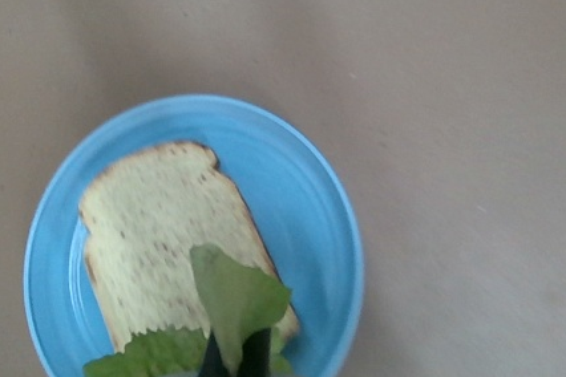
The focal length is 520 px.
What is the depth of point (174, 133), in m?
0.31
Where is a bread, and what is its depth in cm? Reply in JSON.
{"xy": [161, 234], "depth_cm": 28.4}
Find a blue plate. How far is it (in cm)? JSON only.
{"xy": [314, 194], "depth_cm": 28.6}
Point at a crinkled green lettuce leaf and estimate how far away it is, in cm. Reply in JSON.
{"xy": [241, 294], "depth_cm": 15.7}
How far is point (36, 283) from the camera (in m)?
0.30
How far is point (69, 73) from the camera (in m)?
0.35
